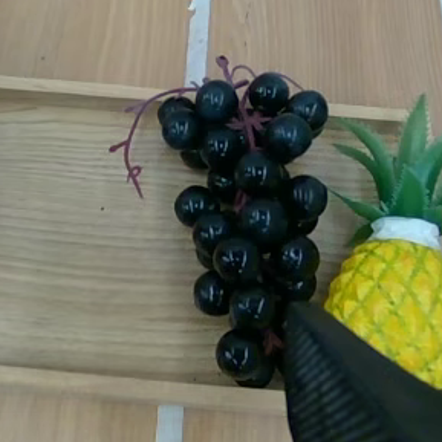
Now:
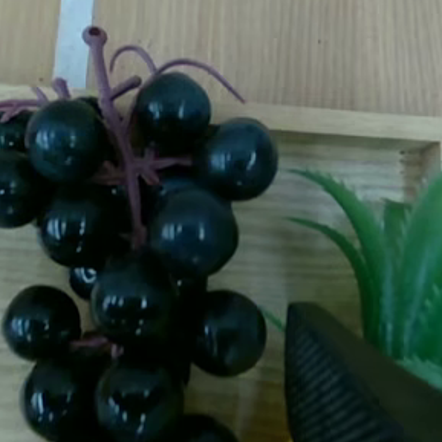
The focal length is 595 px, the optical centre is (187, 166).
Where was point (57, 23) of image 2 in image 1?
[185, 68]
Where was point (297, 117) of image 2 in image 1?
[333, 109]
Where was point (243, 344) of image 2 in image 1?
[316, 198]
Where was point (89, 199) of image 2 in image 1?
[228, 130]
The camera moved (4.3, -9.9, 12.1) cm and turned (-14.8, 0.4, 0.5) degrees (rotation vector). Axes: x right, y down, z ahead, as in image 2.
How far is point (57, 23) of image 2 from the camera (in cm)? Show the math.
In image 1: (185, 68)
Lens distortion: small
Without the rotation = (185, 68) rotated by (14.8, -0.4, -0.5) degrees = (179, -101)
Parallax in y = -101 - 23 = -124 px
Pixels from centre = -101 - 166 = -267 px
Depth = (focal length · move down - pixels from centre · move ahead) / parallax = (595 · (-9.9) - (-267) · 12.1) / (-124) = (-5890.5 - (-3230.7)) / (-124) = -2659.8 / (-124) = 21.5 cm
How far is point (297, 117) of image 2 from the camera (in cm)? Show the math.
In image 1: (333, 109)
Lens distortion: small
Without the rotation = (333, 109) rotated by (14.8, -0.4, -0.5) degrees = (336, -55)
Parallax in y = -55 - 117 = -172 px
Pixels from centre = -55 - 166 = -221 px
Depth = (focal length · move down - pixels from centre · move ahead) / parallax = (595 · (-9.9) - (-221) · 12.1) / (-172) = (-5890.5 - (-2674.1)) / (-172) = -3216.4 / (-172) = 18.7 cm
